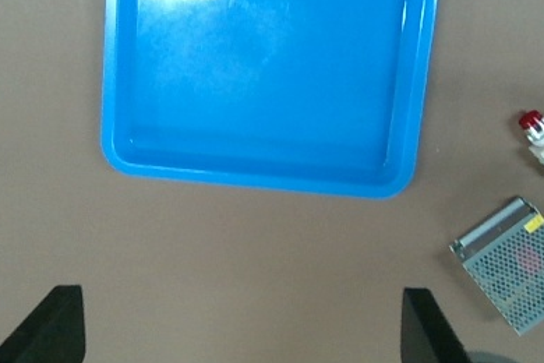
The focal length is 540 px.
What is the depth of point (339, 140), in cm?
59.8
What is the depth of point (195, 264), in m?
0.62
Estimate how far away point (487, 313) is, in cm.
63.1
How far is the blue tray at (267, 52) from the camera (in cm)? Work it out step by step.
Real size ≈ 33.4 cm
Edge pixels: (104, 43), (425, 73)
Size in pixels = √((425 - 104)² + (73 - 43)²) = 322 px
Distance from the camera = focal length × real size / size in pixels = 540 × 33.4 / 322 = 56.0 cm
